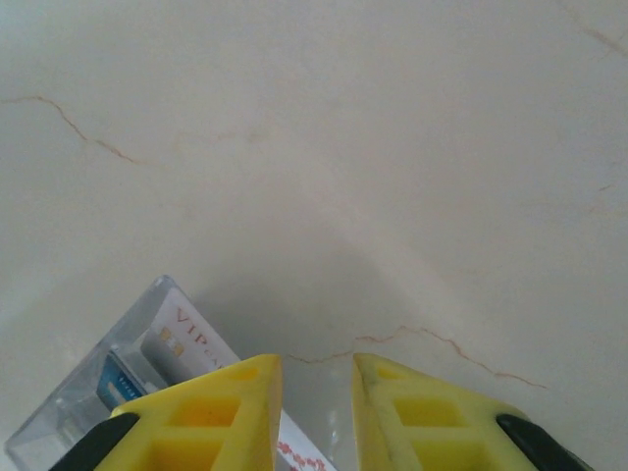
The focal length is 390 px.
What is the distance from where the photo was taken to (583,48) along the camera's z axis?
7.60 inches

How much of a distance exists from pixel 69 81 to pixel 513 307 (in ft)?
0.863

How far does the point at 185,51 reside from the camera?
8.25 inches

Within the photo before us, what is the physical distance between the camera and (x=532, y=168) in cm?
18.9

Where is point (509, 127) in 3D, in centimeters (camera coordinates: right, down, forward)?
(9.9, -5.4, 19.2)

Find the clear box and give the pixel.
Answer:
(147, 299)

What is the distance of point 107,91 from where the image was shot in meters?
0.211

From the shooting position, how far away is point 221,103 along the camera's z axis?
0.205 m

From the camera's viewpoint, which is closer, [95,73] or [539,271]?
[539,271]

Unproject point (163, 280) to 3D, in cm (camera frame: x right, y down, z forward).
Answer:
(-5.2, 1.5, 13.3)

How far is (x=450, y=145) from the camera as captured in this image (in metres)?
0.193

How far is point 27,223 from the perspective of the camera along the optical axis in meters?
0.206

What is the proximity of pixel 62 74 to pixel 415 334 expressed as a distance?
0.237 meters

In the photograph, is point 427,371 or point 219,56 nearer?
point 427,371

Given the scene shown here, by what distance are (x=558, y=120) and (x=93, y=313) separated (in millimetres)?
256

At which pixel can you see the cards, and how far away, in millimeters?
(186,339), 137 millimeters

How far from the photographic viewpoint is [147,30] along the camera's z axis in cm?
21.3

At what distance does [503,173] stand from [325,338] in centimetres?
12.0
